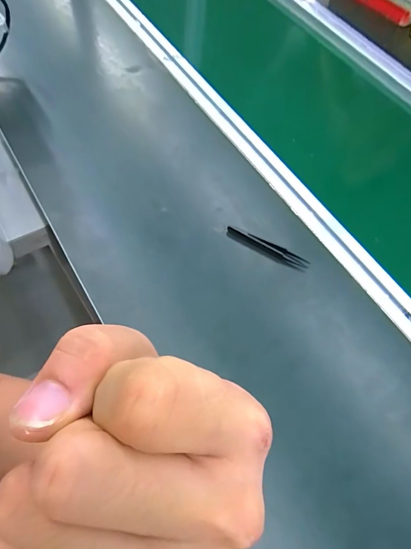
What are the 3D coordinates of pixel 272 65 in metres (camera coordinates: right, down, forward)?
(0.167, -0.492, 0.938)

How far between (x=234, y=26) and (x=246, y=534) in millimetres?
1112

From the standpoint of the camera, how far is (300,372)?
0.359m

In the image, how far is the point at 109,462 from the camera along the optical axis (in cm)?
6.6

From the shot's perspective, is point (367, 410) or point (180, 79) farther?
point (180, 79)

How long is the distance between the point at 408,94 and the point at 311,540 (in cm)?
73.9

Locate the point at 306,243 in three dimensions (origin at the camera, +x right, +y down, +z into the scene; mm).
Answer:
(131, -31, 447)

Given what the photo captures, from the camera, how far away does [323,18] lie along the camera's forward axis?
794 mm

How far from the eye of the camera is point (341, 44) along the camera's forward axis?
76.7 centimetres

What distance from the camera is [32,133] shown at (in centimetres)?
56.8

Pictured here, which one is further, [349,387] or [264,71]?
[264,71]

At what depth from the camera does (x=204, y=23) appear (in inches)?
39.59

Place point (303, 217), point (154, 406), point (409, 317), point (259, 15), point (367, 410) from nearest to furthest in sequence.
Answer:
point (154, 406), point (367, 410), point (409, 317), point (303, 217), point (259, 15)

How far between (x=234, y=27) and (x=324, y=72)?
285 mm

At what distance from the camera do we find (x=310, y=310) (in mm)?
404

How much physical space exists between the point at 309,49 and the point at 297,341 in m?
0.728

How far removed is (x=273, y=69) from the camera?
941mm

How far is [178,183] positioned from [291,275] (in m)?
0.223

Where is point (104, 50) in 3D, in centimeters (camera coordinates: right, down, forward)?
(-18.7, -39.5, 69.9)

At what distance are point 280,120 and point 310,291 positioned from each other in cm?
70.1

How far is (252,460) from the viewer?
86 mm

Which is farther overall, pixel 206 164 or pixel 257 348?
pixel 206 164

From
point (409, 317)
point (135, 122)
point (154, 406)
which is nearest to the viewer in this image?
point (154, 406)
